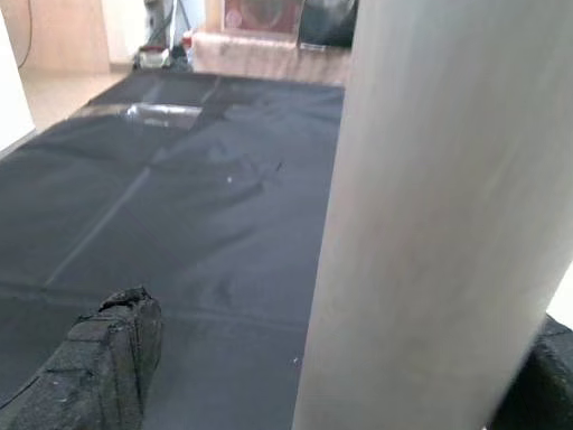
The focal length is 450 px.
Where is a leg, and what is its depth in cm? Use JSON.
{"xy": [437, 216], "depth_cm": 5.6}
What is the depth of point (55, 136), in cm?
61.5
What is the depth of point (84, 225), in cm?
44.5
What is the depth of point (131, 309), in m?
0.090
